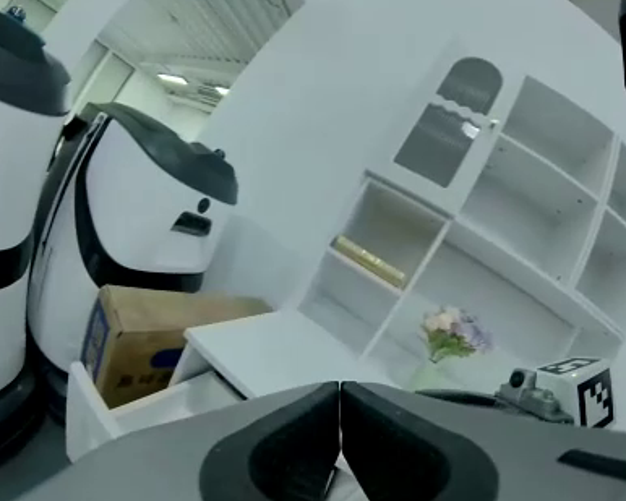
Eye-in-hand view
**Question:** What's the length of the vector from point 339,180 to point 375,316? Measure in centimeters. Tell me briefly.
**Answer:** roughly 58.4 cm

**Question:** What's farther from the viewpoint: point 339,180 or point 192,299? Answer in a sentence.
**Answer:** Point 339,180 is further away.

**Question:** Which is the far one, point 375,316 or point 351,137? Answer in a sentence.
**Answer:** Point 351,137 is further away.

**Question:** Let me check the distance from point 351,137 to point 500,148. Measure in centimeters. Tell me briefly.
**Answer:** approx 61.5 cm

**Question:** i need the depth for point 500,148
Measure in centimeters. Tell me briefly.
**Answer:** Around 64.2 cm.

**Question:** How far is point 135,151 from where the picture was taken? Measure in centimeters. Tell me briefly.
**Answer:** Looks like 56.9 cm.

